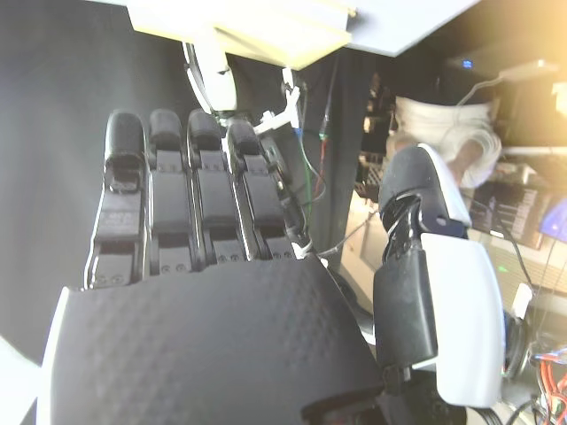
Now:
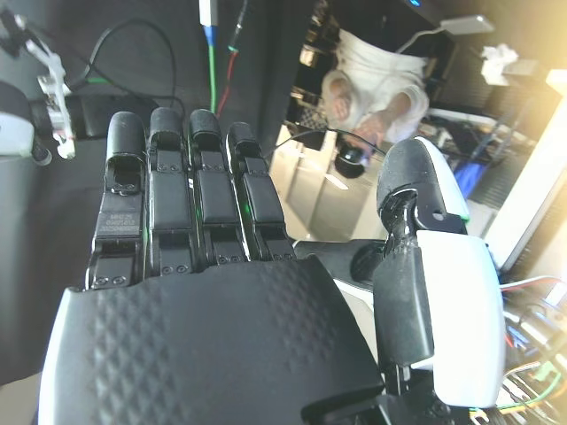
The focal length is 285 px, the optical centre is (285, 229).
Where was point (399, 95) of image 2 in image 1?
[467, 142]
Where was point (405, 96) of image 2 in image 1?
[474, 142]
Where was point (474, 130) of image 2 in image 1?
[562, 161]
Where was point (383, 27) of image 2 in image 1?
[437, 87]
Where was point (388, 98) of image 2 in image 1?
[456, 147]
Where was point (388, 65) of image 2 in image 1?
[450, 117]
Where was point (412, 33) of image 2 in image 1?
[470, 87]
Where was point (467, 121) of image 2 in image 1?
[551, 154]
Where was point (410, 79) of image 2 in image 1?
[476, 125]
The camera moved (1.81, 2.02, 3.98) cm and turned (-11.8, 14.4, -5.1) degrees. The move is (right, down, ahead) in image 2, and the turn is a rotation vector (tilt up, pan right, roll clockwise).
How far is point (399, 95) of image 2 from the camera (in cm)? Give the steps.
Match in image 1: (467, 142)
Lens distortion: small
Corrected for the turn = (467, 142) rotated by (11.8, -14.4, 5.1) degrees = (397, 101)
Parallax in y = 101 - 95 = 6 px, too small to triangulate
Depth by eye ≈ 122.2 cm
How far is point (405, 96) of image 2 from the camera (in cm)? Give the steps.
Match in image 1: (474, 142)
Lens distortion: too large to triangulate
Depth by eye ≈ 121.9 cm
